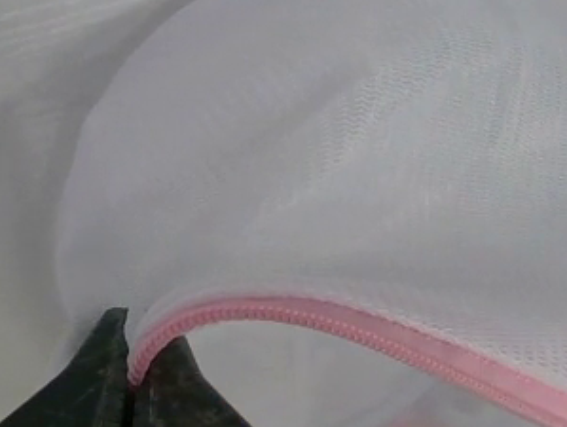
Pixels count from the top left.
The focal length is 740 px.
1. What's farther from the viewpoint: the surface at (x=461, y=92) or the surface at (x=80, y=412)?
the surface at (x=461, y=92)
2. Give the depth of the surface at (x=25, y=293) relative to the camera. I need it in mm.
185 mm
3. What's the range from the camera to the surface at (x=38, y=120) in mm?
169 mm
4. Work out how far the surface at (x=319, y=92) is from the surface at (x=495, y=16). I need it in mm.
72 mm
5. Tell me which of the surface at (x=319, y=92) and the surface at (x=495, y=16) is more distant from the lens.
the surface at (x=495, y=16)
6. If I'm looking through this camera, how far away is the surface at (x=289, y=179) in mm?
199 mm
